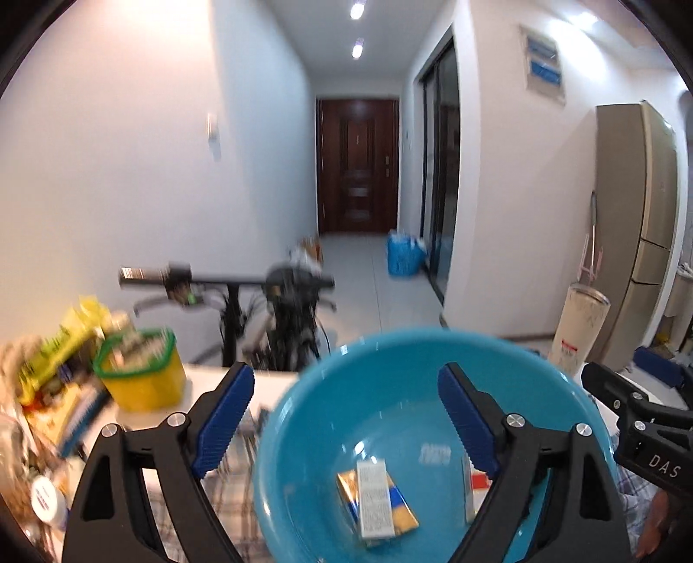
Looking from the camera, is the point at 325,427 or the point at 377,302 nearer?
the point at 325,427

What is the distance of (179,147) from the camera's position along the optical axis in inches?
27.59

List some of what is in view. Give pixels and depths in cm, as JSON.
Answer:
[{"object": "gold-and-blue carton", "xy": [404, 517], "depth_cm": 17.4}]

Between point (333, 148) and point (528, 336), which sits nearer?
point (528, 336)

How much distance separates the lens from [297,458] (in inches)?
7.45

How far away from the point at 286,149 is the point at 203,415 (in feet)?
7.765

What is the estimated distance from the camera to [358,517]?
16.2 centimetres

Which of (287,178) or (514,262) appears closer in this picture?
(514,262)

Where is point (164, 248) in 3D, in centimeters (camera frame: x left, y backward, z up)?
(59.3, -71.5, 14.2)

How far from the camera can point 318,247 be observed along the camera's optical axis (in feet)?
9.011

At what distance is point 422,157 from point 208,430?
320.7cm

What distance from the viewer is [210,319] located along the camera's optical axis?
102.8cm

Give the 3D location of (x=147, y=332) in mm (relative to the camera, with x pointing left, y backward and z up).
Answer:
(294, -312, -61)

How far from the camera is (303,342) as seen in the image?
115.6 centimetres

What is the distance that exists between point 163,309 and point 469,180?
1555mm

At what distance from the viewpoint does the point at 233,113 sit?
40.47 inches

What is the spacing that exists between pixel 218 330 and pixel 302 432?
103.1 cm

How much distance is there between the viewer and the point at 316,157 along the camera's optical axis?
3.468 meters
